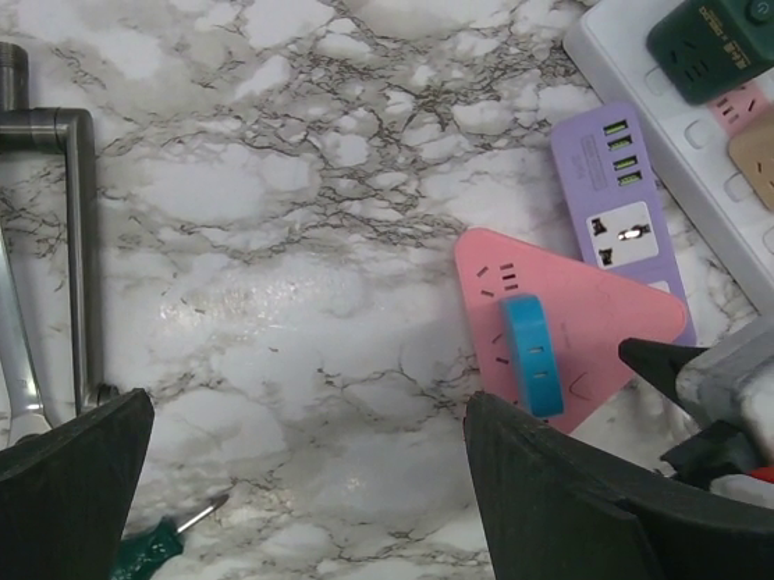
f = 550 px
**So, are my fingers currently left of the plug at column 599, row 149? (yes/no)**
yes

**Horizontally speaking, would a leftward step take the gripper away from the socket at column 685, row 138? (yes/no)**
yes

